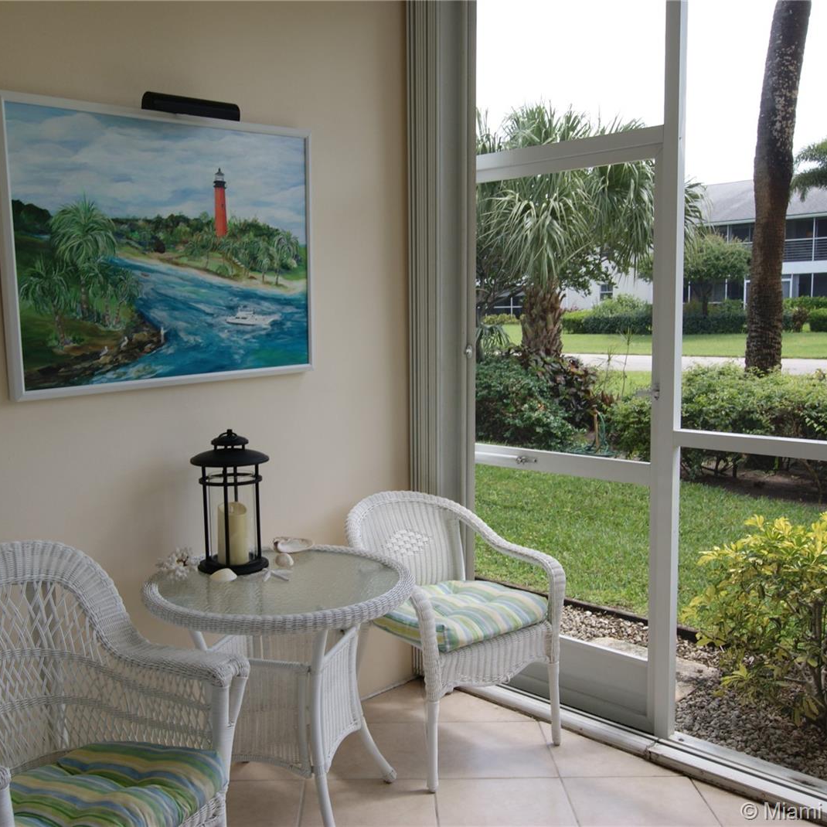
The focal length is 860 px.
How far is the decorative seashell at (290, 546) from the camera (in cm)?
279.4
